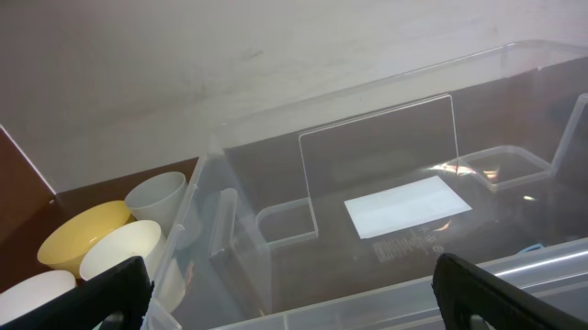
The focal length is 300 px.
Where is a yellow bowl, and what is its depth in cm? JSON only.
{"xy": [64, 248], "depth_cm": 40.2}
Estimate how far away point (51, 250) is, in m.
0.39
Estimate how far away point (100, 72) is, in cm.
55.4
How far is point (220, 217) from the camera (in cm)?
25.8
